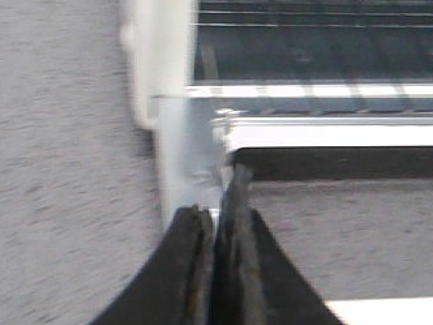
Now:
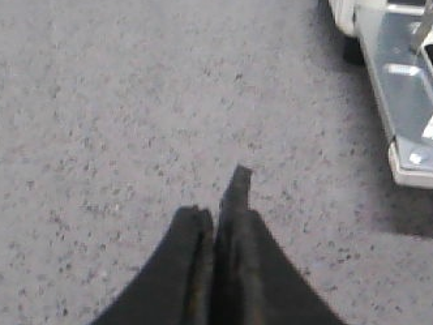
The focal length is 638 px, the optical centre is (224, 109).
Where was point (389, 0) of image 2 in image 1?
[190, 79]
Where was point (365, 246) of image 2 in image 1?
out of view
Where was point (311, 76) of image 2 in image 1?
[112, 172]
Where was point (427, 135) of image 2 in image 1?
out of view
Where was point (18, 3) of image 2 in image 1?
out of view
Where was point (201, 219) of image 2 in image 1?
on the gripper
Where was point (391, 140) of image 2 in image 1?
out of view
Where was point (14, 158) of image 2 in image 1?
out of view
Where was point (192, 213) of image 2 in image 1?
on the gripper
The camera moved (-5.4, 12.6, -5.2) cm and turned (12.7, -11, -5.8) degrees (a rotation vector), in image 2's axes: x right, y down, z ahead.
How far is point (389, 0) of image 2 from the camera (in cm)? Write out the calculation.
Same point in image 1: (190, 79)
Lens distortion: small
With the camera's turn undone = (190, 79) rotated by (-12.7, 11, 5.8) degrees = (310, 225)
Shift in y = 225 - 0 = 225 px
Pixels from centre = 225 - 109 = 116 px
Depth = (focal length * move down - pixels from centre * move ahead) / shift = (638 * 12.6 - 116 * (-5.2)) / 225 = (8038.8 - (-603.2)) / 225 = 8642 / 225 = 38.4 cm
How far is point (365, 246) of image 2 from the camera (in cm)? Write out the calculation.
Same point in image 1: out of view, so can't triangulate
Depth by eye ≈ 25.0 cm
